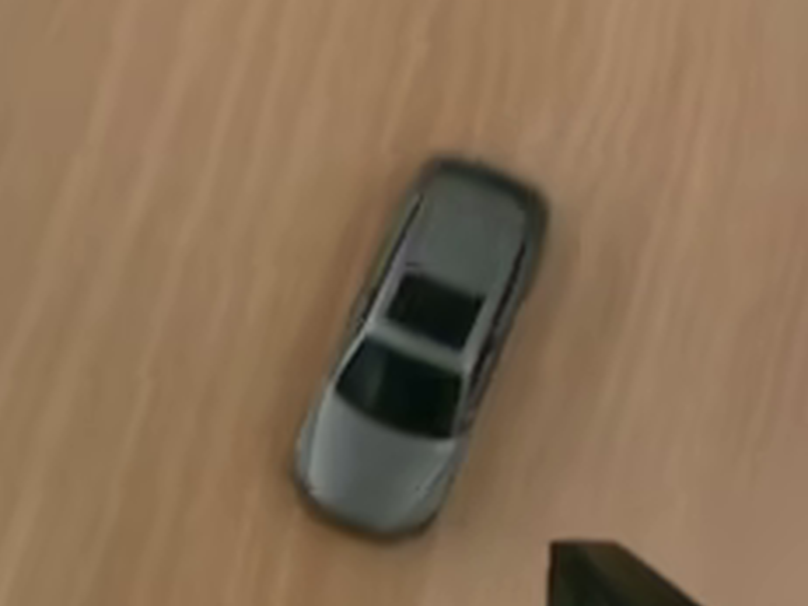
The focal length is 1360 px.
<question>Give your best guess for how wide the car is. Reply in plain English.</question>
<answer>The real-world width of the car is close to 25 millimeters.</answer>
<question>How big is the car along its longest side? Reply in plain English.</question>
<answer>Lengthwise, the car comes in at around 65 millimeters.</answer>
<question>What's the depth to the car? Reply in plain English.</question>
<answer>By my estimate, the car is 220 millimeters from the camera.</answer>
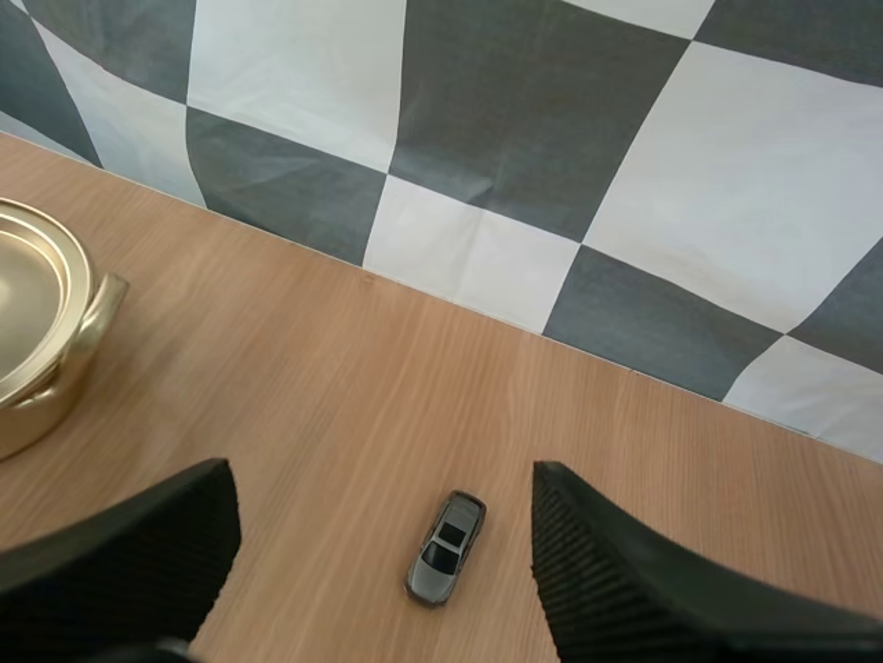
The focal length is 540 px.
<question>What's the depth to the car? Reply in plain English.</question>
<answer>By my estimate, the car is 290 millimeters from the camera.</answer>
